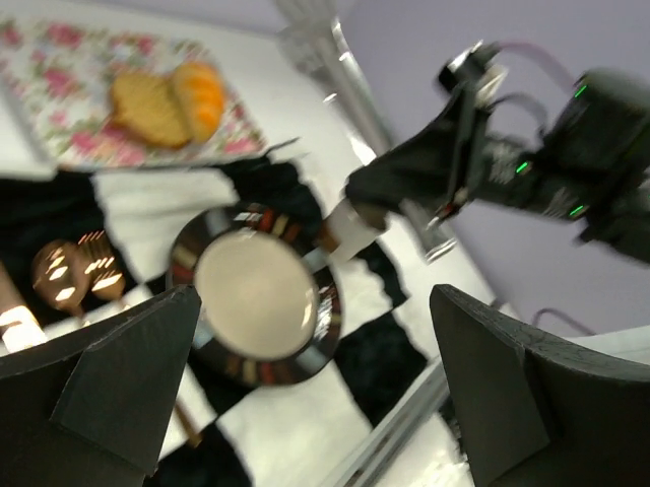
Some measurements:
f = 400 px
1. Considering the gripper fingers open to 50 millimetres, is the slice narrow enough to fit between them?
No.
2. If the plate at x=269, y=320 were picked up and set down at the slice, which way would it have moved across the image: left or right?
Left.
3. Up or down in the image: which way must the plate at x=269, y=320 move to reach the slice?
Up.
